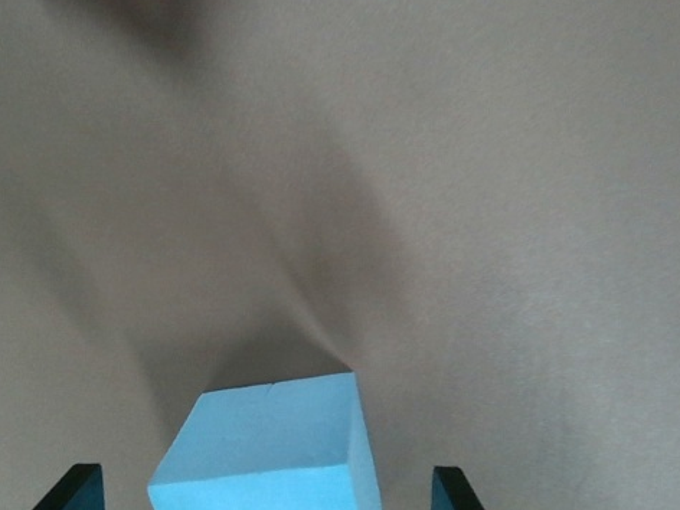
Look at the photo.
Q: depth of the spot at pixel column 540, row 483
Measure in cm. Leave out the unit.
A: 21.4
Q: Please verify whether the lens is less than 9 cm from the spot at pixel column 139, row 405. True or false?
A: false
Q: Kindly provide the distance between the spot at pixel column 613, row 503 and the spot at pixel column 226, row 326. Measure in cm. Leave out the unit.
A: 16.2
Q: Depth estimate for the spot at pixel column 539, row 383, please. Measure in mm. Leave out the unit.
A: 204
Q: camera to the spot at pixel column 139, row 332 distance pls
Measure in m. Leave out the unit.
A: 0.207
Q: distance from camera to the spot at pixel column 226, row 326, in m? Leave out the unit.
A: 0.205
